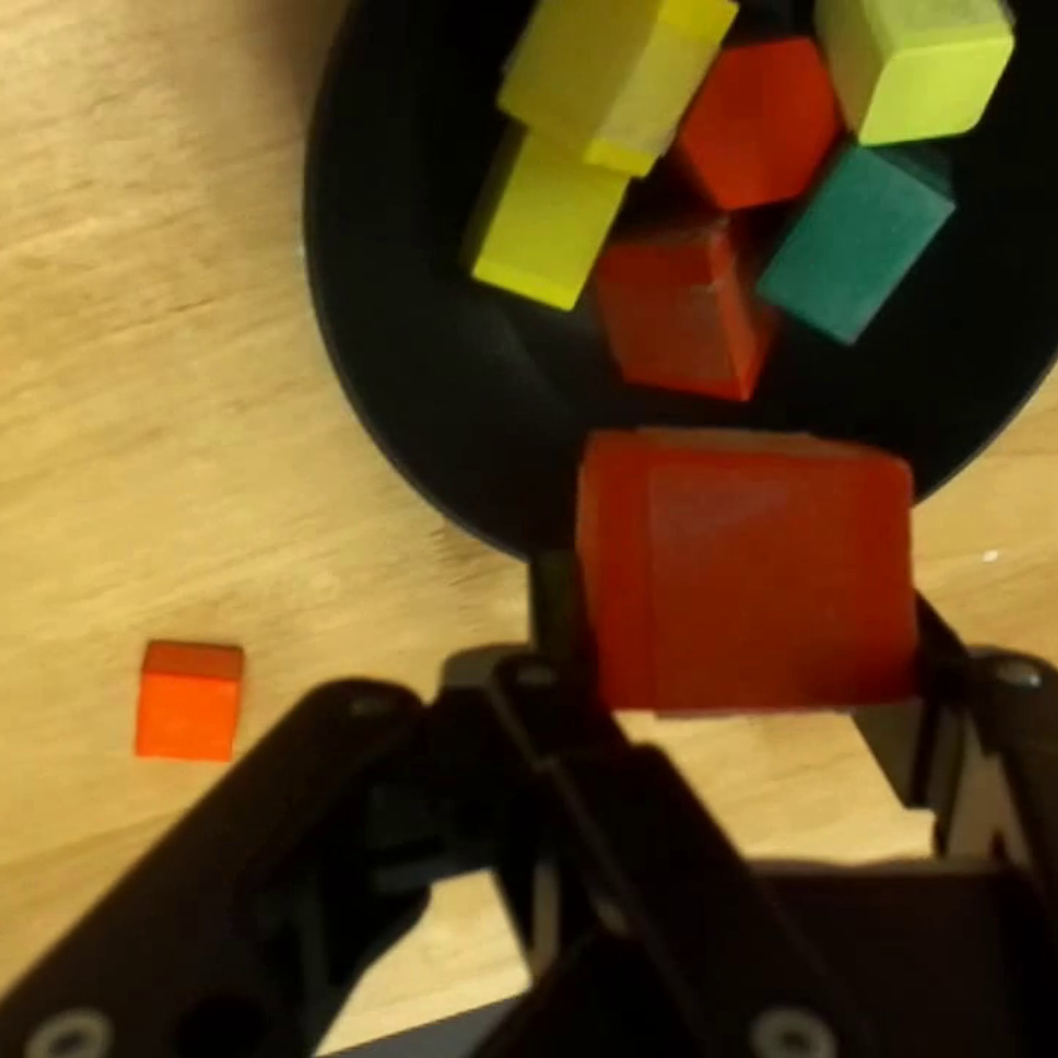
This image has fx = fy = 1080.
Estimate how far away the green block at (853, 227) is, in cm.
24.6
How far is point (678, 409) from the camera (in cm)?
29.5
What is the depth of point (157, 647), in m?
0.320
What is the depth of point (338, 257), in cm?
21.8
